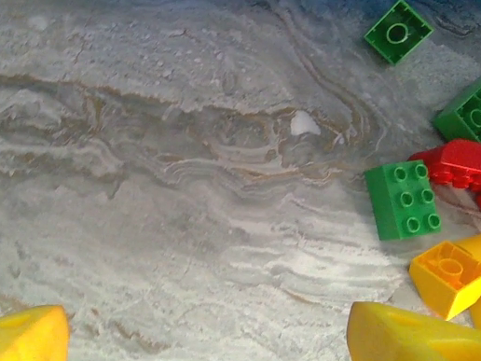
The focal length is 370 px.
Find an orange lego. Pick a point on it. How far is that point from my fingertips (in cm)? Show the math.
Where the fingertips would meet: at (206, 324), depth ≈ 9.3 cm
Orange lego: at (450, 279), depth ≈ 21.8 cm
Ahead = object depth − fingertip depth = 21.8 − 9.3 = 12.5 cm
Right of the fingertips ≈ 14.9 cm
Down from the fingertips ≈ 2.0 cm
Total distance = √(ahead² + right² + down²) = √(12.5² + 14.9² + 2.0²) = 19.6 cm
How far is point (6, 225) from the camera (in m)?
0.197
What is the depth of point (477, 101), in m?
0.258
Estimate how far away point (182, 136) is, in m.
0.227
